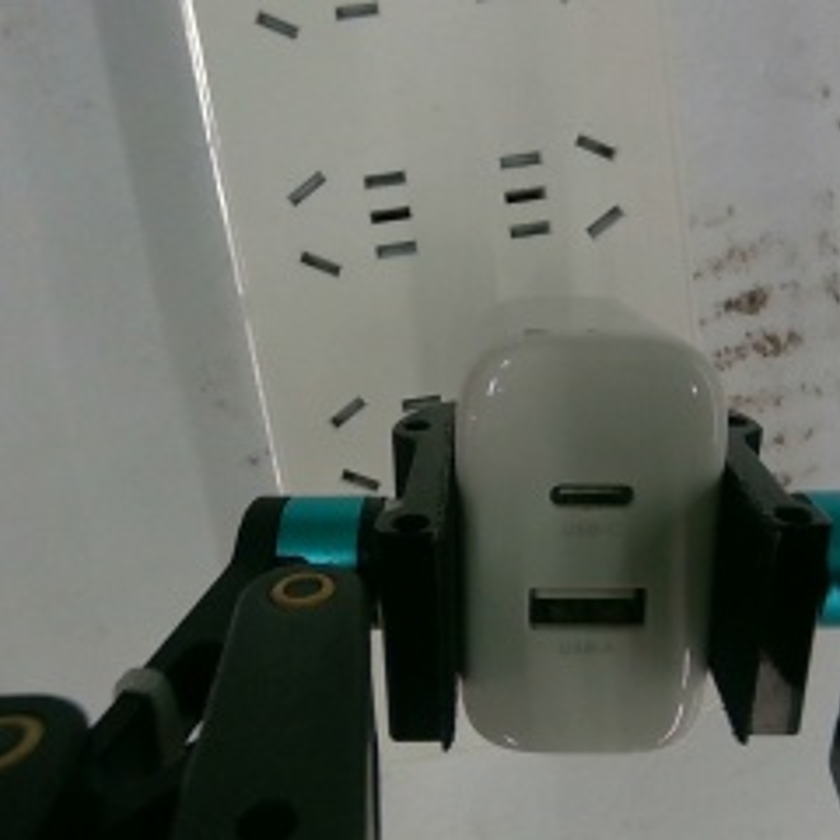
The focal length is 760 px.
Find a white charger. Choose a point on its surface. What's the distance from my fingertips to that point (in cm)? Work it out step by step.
Where the fingertips would meet: at (549, 463), depth ≈ 11.2 cm
White charger: at (593, 579), depth ≈ 9.0 cm
Forward = object depth - fingertip depth = 9.0 - 11.2 = -2.2 cm
Right of the fingertips ≈ 0.3 cm
Down from the fingertips ≈ 1.2 cm
Distance = √(forward² + right² + down²) = √((-2.2)² + 0.3² + 1.2²) = 2.5 cm
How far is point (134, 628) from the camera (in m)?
0.181
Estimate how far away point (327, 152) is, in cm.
13.8
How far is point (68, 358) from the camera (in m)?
0.169
